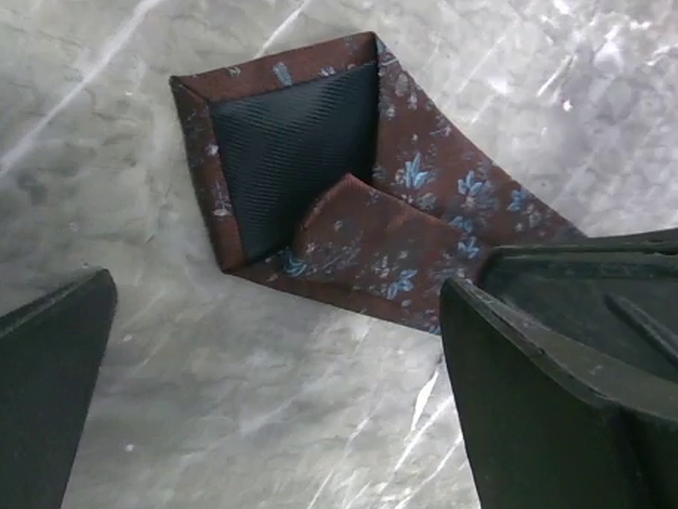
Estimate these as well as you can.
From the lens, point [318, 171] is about 17.5 cm away.
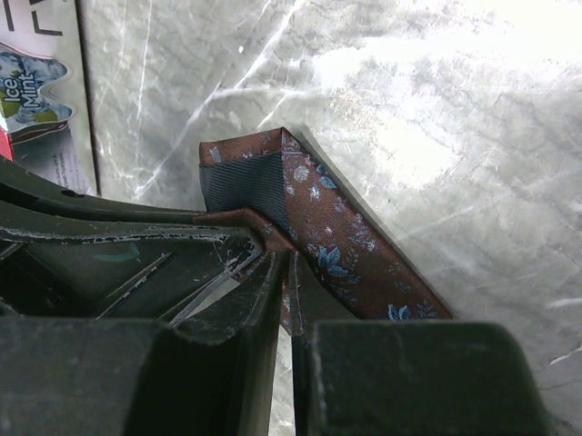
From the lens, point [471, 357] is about 3.3 cm away.
